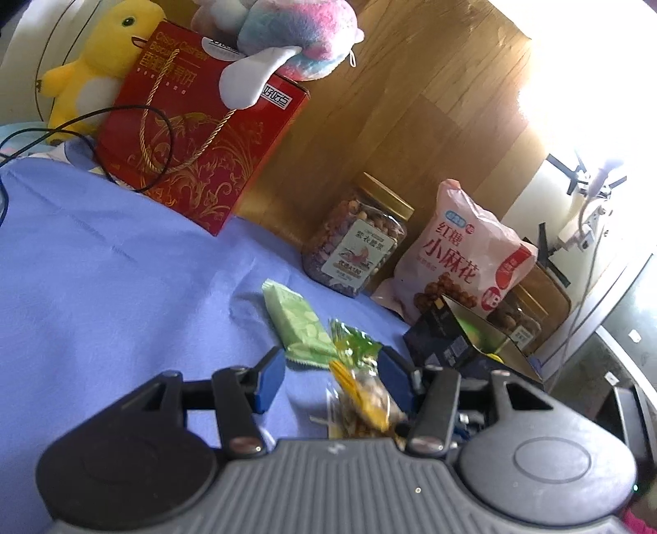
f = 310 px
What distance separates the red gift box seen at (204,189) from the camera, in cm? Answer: Depth: 31 centimeters.
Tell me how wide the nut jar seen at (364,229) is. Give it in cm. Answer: I'd say 10 centimeters.
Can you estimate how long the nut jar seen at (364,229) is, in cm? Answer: I make the nut jar seen at (364,229) about 15 centimeters.
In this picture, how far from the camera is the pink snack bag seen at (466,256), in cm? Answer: The depth is 44 centimeters.
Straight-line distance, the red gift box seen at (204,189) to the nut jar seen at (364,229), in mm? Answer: roughly 201 millimeters
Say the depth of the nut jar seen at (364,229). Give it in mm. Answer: The nut jar seen at (364,229) sits about 385 millimeters away.
